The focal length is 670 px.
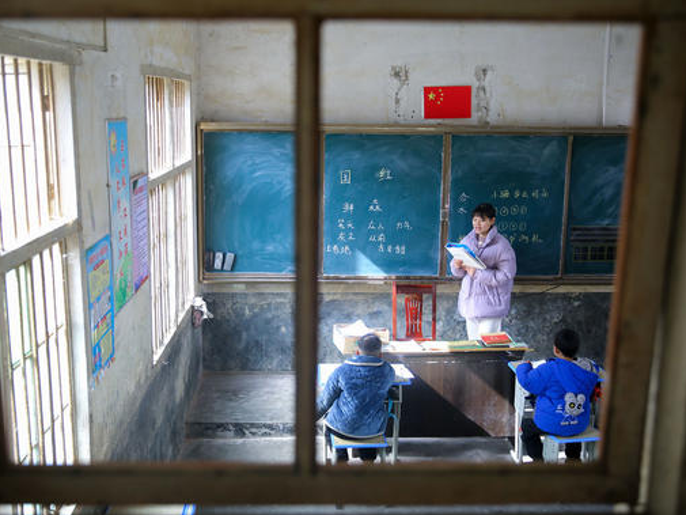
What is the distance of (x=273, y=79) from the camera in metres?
5.40

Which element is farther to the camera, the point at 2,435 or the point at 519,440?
the point at 519,440

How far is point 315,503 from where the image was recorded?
3.65ft

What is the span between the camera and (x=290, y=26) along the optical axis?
5.49 meters

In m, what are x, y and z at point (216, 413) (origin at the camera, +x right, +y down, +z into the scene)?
(-0.94, 1.16, 4.94)

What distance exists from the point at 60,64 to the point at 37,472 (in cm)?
173

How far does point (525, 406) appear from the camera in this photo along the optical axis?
436 centimetres

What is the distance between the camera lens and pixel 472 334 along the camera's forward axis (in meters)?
5.36

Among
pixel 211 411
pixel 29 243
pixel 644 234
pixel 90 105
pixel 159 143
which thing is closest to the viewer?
pixel 644 234

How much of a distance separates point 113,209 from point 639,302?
2.48 metres

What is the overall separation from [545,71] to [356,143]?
1.69 m

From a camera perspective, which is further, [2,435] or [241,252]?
[241,252]

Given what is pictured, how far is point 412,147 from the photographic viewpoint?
541 centimetres

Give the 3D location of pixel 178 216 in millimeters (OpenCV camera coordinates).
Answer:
(-1190, -295, 4778)

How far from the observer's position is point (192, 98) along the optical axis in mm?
4982

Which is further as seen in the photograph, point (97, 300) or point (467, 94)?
point (467, 94)

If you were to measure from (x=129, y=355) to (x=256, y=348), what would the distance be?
241 centimetres

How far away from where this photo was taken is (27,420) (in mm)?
2164

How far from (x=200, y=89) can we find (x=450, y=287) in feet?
8.62

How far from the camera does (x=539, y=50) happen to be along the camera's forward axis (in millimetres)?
5497

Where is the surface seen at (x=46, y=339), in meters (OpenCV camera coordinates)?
(-1.05, 0.29, 2.34)

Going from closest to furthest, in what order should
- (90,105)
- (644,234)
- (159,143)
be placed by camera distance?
(644,234) < (90,105) < (159,143)

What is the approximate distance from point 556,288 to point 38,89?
4595 millimetres
